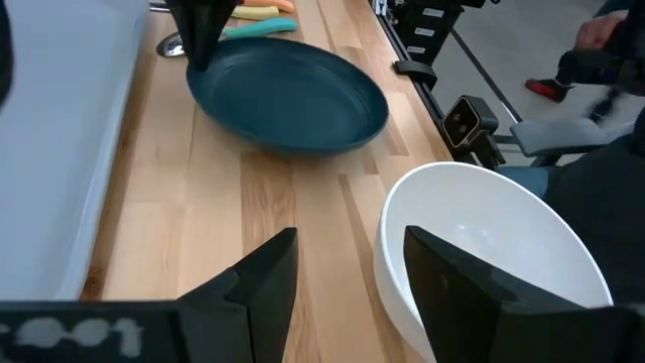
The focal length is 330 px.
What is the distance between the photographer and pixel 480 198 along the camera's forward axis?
25.4cm

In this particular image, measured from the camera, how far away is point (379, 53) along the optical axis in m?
0.476

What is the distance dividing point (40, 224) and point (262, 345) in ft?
0.786

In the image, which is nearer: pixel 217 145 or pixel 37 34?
pixel 217 145

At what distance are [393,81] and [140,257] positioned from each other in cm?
36.0

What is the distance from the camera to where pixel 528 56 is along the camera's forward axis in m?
2.799

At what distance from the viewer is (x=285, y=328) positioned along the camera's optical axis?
8.7 centimetres

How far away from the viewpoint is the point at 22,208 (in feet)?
0.742

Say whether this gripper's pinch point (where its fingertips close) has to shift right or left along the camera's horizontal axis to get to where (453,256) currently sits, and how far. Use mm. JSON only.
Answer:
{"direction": "right", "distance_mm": 22}

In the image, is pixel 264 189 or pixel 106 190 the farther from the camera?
pixel 264 189

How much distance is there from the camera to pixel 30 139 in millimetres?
262

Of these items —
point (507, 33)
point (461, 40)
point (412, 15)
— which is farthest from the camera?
point (507, 33)

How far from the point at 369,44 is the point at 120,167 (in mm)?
378

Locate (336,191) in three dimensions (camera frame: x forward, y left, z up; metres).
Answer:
(0.299, -0.010, -0.005)

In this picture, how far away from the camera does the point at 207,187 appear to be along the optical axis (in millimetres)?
272

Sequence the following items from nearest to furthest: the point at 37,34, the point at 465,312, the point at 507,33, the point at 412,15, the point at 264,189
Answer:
the point at 465,312 → the point at 264,189 → the point at 37,34 → the point at 412,15 → the point at 507,33

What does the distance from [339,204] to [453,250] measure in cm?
20.6

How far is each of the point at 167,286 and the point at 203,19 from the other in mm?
236

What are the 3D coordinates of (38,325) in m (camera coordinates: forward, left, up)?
(0.035, 0.031, -0.015)

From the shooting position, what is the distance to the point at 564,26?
3.505 m

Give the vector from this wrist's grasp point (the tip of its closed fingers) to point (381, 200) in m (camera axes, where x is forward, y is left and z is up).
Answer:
(0.196, -0.043, 0.005)

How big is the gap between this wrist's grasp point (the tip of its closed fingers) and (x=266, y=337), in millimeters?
48

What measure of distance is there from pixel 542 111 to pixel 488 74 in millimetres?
468

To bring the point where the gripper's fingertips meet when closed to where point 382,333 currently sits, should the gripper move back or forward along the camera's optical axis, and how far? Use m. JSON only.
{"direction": "forward", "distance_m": 0.121}

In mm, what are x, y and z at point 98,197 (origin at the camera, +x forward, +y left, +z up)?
(221, 155, -8)

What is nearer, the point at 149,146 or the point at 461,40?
the point at 149,146

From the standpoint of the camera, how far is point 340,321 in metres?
0.229
